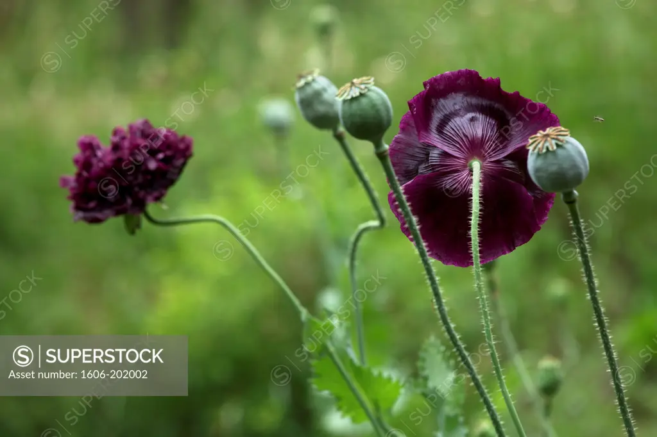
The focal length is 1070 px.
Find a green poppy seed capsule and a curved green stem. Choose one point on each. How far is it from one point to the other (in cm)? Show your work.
Green poppy seed capsule: at (556, 160), depth: about 49.6 cm
Curved green stem: at (358, 236), depth: about 66.2 cm
Difference in the image plane: about 9.5 cm
Depth difference = 66.2 - 49.6 = 16.6 cm
Distance = sqrt(difference in the image plane^2 + depth difference^2) = sqrt(9.5^2 + 16.6^2) = 19.1 cm
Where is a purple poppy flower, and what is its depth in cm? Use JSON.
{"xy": [448, 154], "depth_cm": 58.8}
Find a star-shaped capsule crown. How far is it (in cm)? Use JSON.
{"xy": [548, 139], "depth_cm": 50.3}
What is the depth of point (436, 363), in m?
0.645
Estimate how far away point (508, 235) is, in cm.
58.5
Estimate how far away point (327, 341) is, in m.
0.654
